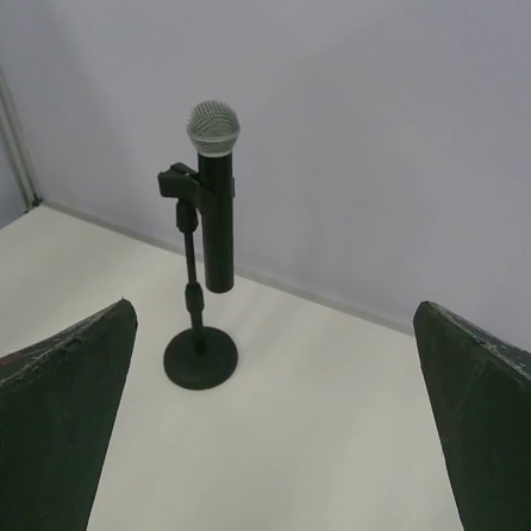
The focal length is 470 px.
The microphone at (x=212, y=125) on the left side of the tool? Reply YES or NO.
YES
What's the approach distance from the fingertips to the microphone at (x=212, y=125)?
292 mm
